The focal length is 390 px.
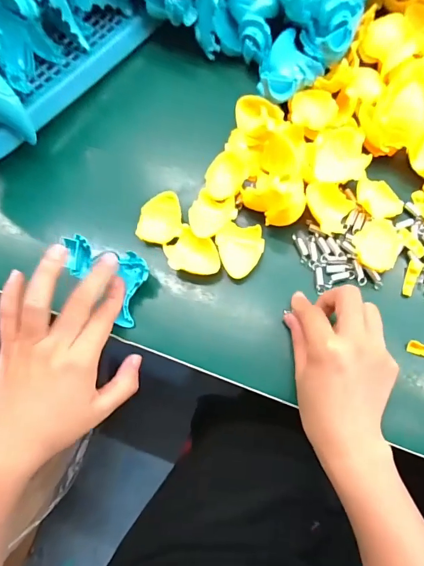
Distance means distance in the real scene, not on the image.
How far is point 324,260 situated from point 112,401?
0.21m

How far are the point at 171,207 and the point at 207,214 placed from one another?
3.1 centimetres

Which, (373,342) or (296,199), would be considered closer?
(373,342)

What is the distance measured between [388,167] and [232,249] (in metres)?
0.17

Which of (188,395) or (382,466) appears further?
(188,395)

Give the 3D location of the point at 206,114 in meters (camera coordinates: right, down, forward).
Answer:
(0.000, -0.170, 0.465)

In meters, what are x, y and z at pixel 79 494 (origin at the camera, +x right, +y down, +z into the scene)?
(-0.338, 0.549, 0.962)

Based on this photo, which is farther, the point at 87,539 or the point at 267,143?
the point at 87,539

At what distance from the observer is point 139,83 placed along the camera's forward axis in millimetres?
444

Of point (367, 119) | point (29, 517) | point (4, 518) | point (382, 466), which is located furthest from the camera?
point (29, 517)

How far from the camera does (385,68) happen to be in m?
0.36

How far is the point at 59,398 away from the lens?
0.950 ft

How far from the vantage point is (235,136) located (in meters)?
0.38

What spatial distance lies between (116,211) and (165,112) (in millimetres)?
118

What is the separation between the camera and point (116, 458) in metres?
1.00

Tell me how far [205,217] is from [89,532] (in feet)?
3.21

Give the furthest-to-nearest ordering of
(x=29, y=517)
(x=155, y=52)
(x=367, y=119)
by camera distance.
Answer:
(x=29, y=517) → (x=155, y=52) → (x=367, y=119)

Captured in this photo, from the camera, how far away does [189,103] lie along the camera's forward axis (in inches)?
18.09

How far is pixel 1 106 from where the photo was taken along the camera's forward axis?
37.1 centimetres

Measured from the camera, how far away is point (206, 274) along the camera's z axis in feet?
1.12

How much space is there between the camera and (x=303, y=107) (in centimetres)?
36.8

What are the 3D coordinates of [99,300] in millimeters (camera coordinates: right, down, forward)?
(-85, 19, 325)

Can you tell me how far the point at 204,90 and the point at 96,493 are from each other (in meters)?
0.96
